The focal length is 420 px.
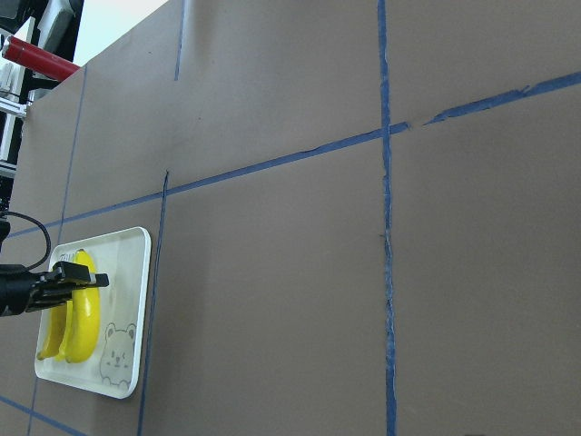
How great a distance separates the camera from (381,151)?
1.420 ft

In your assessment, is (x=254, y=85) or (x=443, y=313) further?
(x=254, y=85)

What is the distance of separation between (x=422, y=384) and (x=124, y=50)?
34.33 inches

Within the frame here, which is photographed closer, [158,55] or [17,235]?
[158,55]

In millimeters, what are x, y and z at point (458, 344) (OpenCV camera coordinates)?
(138, 106, 347)

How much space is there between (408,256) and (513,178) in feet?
0.36

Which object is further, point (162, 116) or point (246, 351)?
point (162, 116)

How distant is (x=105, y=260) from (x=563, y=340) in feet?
2.33

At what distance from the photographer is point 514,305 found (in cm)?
32.7

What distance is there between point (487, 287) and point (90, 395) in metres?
0.67

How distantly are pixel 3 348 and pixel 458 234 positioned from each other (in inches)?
43.78

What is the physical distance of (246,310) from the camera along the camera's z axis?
20.22 inches

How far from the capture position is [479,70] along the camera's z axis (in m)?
0.38

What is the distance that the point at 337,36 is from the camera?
50.6cm

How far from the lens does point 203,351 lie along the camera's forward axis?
549 millimetres

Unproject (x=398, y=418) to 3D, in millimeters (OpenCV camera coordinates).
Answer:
(94, 177, 367)

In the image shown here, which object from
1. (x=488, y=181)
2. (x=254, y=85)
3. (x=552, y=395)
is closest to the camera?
(x=552, y=395)

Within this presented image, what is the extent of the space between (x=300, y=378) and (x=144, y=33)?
746 mm

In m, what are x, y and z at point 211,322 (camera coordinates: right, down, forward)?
(-0.104, 0.139, 0.550)

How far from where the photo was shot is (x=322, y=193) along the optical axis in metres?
0.47

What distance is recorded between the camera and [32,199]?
1.09 m

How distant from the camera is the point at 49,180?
104.0cm

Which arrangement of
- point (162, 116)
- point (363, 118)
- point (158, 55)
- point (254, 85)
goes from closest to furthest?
point (363, 118) → point (254, 85) → point (162, 116) → point (158, 55)
